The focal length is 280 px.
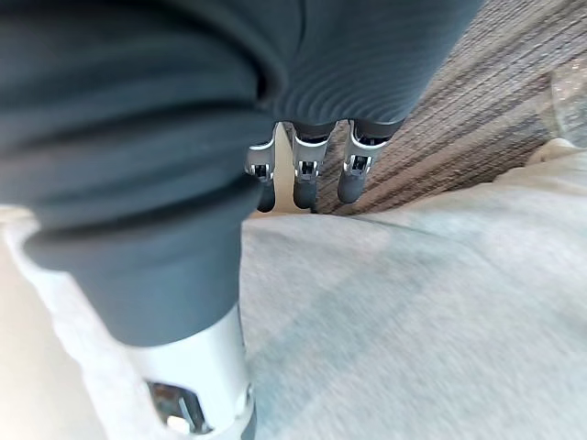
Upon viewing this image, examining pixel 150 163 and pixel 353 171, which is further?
pixel 353 171

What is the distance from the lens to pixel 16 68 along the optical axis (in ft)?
0.119

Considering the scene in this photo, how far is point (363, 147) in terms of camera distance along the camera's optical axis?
13.1 cm

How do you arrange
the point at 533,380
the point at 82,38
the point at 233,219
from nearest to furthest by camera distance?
1. the point at 82,38
2. the point at 233,219
3. the point at 533,380

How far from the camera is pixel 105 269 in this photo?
0.055m

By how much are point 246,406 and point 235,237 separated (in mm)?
60

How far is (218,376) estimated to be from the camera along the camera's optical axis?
0.255 feet

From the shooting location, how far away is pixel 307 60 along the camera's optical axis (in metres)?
0.063

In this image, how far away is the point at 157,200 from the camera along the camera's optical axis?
0.052 m

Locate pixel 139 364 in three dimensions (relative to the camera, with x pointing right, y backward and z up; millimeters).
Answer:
(-37, -71, -34)

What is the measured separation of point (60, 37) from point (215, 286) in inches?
2.02

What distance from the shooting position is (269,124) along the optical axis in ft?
0.209

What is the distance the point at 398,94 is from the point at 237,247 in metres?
0.063

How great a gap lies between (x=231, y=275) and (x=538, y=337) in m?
0.136

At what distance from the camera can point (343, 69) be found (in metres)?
0.067

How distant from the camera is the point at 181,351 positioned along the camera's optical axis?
0.070 metres

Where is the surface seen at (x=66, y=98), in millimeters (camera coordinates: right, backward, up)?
(-32, -40, 19)

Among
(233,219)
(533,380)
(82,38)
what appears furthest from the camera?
(533,380)

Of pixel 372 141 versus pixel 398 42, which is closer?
pixel 398 42

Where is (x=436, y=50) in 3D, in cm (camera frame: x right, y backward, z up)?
(3.6, -6.7, 4.4)

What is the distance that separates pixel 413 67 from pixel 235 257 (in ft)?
0.215

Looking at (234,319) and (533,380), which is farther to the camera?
(533,380)
